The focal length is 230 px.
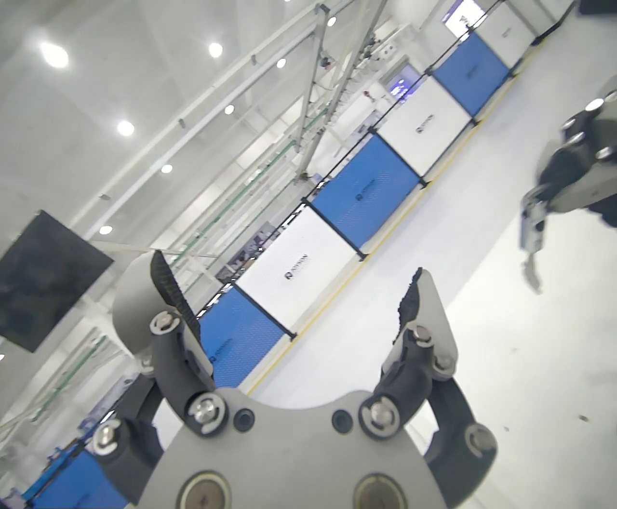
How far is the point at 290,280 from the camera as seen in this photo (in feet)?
9.596

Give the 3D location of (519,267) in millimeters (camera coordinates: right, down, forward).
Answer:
(462, 19, 449)

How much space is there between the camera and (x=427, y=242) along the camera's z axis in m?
2.106

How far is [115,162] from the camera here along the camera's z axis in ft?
10.633

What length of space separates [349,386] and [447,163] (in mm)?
3241

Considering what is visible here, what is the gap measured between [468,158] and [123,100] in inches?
175.26

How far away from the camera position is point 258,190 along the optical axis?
17.839 ft

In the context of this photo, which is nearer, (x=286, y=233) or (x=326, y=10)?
(x=286, y=233)

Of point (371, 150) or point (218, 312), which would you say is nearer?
point (218, 312)

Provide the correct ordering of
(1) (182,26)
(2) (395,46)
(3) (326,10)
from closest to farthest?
(1) (182,26), (3) (326,10), (2) (395,46)

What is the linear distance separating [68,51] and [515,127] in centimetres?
486.2

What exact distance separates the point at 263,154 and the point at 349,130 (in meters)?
1.974

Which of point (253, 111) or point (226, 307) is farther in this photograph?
point (253, 111)

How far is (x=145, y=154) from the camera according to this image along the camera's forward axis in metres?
3.353

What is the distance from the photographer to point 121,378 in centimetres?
398.9

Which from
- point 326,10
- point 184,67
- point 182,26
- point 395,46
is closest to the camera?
point 182,26

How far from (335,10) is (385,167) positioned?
2.972 m

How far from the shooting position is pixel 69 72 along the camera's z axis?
2254 millimetres

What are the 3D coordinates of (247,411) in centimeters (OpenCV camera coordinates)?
(-1.3, 4.1, 6.1)

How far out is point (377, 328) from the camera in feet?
5.699

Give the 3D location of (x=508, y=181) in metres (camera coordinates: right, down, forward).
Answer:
(1.721, -0.615, 1.758)

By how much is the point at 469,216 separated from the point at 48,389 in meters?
6.794

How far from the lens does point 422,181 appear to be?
3.203 m
